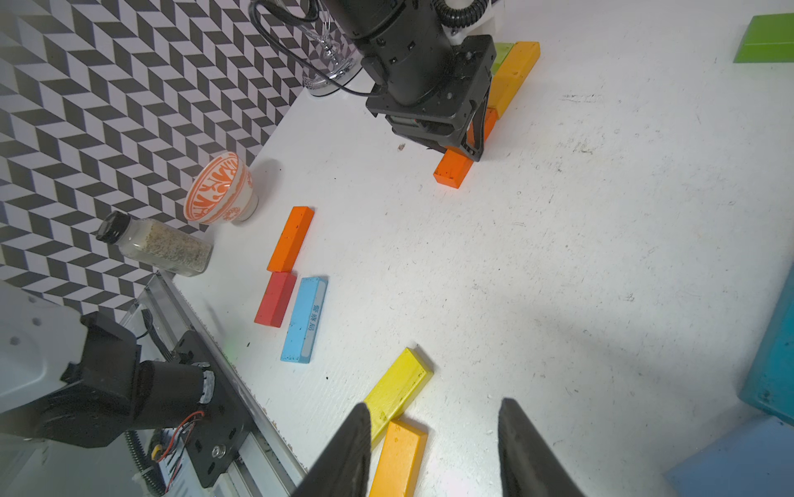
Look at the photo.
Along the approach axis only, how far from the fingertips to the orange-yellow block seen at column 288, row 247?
25.2 centimeters
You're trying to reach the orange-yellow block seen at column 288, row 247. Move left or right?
left
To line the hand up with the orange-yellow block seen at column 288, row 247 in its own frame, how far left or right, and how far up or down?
left 16.2 centimeters, then down 5.7 centimeters
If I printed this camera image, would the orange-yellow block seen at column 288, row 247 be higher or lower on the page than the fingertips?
higher
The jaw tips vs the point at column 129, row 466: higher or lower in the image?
higher
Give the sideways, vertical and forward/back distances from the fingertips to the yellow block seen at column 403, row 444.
left 1.2 centimeters, then down 11.7 centimeters, then forward 6.4 centimeters
